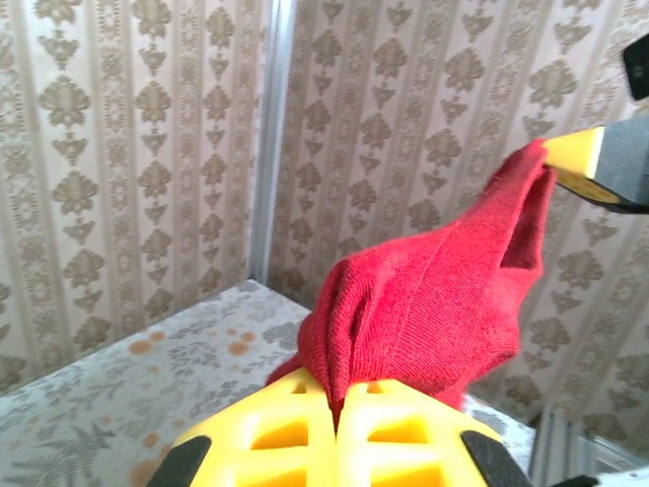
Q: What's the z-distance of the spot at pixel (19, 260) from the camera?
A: Roughly 0.576 metres from the viewpoint.
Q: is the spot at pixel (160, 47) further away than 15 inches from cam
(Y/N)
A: Y
